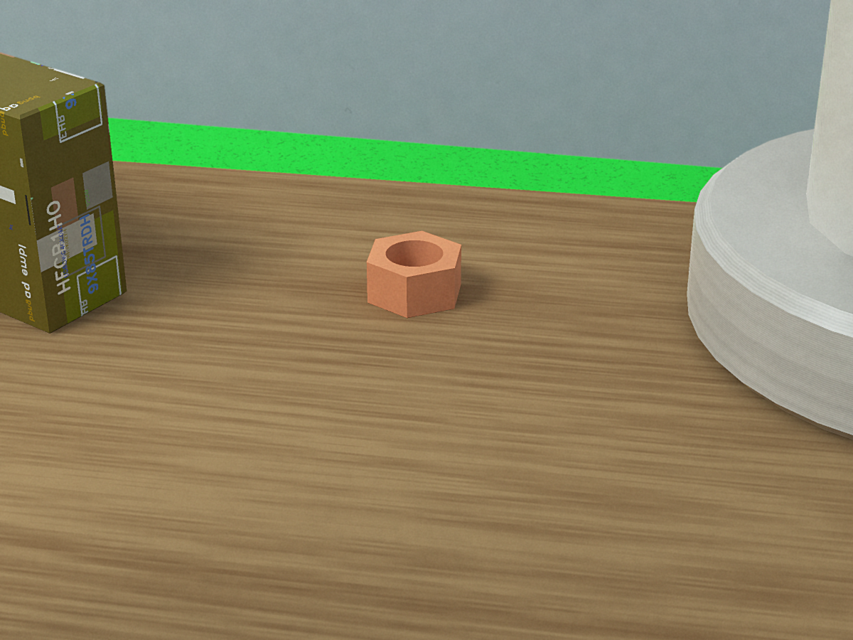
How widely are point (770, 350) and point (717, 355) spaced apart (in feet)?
0.078

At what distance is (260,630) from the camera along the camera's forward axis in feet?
1.119

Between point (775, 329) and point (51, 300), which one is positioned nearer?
point (775, 329)

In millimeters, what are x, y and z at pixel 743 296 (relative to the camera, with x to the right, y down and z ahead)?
(82, -6, 411)

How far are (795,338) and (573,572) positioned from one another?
89 mm

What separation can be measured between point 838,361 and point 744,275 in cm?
3.5

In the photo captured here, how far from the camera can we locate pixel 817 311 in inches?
15.50

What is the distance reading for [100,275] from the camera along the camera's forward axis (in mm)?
460

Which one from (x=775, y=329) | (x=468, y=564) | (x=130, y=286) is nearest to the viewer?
(x=468, y=564)

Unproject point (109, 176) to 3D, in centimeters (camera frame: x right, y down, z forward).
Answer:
(-9.0, -4.1, 45.1)

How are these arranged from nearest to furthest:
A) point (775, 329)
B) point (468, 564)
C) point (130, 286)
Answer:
point (468, 564) < point (775, 329) < point (130, 286)

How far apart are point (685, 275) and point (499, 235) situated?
0.201 ft

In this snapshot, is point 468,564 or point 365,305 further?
point 365,305

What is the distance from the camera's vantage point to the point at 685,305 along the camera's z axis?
1.525ft

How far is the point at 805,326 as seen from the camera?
0.395 m

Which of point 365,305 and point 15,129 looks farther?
point 365,305

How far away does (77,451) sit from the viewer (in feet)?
1.312

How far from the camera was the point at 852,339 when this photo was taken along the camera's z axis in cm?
38.7

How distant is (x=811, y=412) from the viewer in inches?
15.89

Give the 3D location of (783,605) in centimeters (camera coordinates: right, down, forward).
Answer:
(7.8, 6.2, 34.8)

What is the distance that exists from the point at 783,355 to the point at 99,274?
0.194 m

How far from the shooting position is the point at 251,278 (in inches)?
18.89

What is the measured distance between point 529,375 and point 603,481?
0.051m
